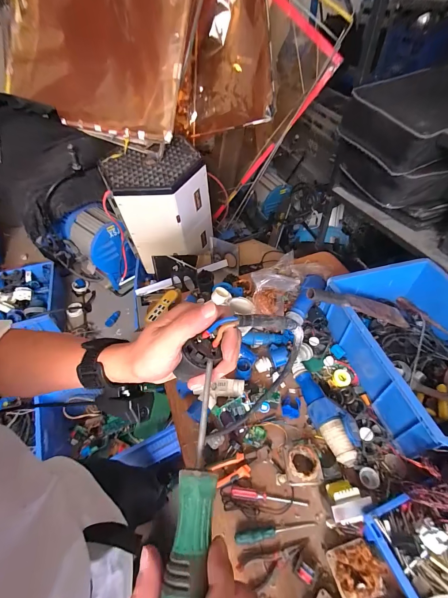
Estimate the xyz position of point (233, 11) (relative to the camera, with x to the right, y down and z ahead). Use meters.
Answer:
(0.046, -1.379, 1.340)

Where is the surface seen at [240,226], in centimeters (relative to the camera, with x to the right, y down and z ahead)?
(12.0, -52.3, 201.4)

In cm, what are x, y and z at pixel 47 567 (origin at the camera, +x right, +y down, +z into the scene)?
(-20.0, 30.2, 31.6)

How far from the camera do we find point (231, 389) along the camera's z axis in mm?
783

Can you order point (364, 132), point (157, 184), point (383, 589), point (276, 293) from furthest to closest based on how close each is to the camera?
point (157, 184) > point (364, 132) > point (276, 293) > point (383, 589)

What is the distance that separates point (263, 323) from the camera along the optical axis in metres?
0.234

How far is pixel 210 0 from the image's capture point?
133.2 centimetres

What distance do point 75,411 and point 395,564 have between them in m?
1.220

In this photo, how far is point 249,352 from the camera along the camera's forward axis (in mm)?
855

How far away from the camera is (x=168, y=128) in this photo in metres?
1.286

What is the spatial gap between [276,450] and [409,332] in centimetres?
51.5

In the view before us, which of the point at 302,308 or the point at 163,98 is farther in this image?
the point at 163,98

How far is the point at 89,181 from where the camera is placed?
1.642 metres

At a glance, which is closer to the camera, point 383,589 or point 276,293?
point 383,589

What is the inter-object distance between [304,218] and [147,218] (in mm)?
944

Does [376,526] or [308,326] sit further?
[308,326]

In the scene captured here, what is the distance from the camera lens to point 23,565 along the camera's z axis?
0.293 meters

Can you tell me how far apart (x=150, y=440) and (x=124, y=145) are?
4.560 ft

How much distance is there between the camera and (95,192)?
172.5 centimetres

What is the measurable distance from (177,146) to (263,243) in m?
0.701

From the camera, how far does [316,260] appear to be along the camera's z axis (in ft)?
3.766

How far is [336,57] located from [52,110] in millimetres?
1354

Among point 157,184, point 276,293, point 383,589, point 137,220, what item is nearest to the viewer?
point 383,589
